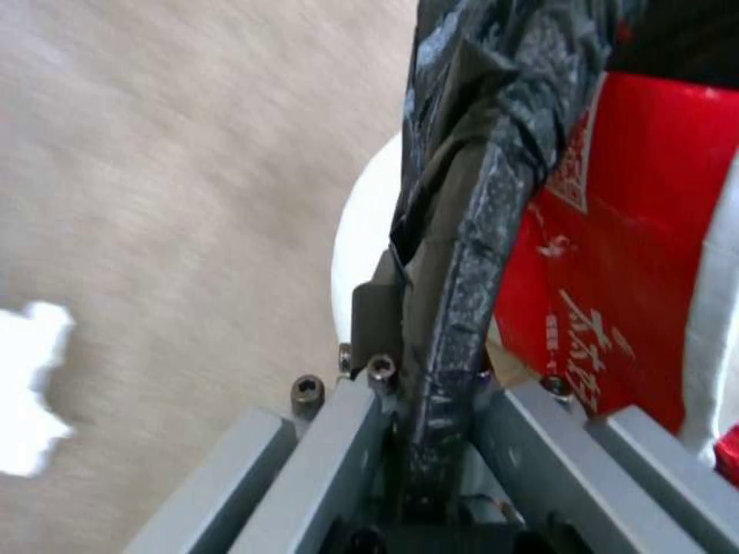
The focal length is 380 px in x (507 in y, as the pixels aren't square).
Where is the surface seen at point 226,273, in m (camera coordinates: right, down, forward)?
(-0.150, -0.003, 0.397)

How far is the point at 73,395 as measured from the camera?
0.324 metres

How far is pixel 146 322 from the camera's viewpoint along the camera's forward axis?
356 mm

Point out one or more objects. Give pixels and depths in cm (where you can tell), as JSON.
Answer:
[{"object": "white tissue", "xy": [30, 384], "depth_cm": 30.4}, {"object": "red-white wrapper", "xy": [639, 253]}, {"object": "black liner", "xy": [478, 201]}]

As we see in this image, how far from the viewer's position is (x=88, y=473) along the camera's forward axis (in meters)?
0.326

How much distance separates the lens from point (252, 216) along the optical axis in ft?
1.361

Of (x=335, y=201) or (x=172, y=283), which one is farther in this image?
(x=335, y=201)

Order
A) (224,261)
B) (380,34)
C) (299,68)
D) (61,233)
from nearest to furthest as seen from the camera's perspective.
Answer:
(61,233), (224,261), (299,68), (380,34)

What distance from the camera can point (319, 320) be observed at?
0.450 meters

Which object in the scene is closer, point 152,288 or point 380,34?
point 152,288

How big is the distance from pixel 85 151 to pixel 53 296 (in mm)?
100

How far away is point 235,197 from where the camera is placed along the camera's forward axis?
16.00 inches

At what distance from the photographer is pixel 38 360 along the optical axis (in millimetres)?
304

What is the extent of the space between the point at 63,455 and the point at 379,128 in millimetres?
422

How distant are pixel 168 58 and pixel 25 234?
0.175m

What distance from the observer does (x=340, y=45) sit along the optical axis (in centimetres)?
47.9

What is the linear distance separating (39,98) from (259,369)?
268 mm

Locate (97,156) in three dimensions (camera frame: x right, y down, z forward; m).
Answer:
(-0.249, -0.083, 0.342)
